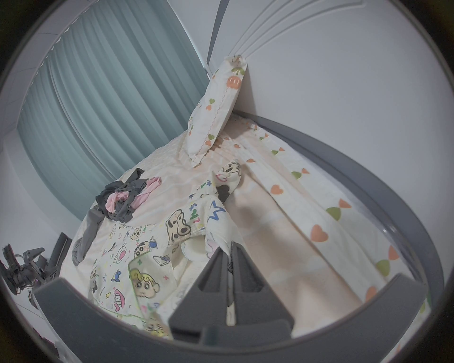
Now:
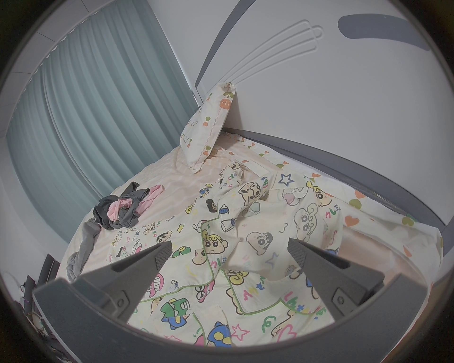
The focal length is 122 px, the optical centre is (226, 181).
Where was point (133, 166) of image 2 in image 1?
[143, 148]
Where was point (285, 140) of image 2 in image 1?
[310, 136]
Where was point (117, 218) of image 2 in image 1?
[114, 211]
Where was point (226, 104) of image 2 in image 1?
[235, 83]
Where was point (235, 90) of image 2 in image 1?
[246, 64]
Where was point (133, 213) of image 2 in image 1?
[128, 209]
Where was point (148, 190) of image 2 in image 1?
[146, 182]
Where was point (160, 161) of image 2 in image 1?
[167, 146]
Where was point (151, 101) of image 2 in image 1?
[161, 81]
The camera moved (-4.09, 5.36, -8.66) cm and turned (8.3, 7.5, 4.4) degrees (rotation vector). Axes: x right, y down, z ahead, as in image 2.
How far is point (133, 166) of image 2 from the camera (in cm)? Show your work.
Same point in image 1: (143, 148)
Lens distortion: too large to triangulate
Estimated depth ≈ 123.8 cm
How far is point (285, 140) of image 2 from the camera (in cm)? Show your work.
Same point in image 1: (310, 136)
Lens distortion: too large to triangulate
Estimated depth ≈ 34.6 cm
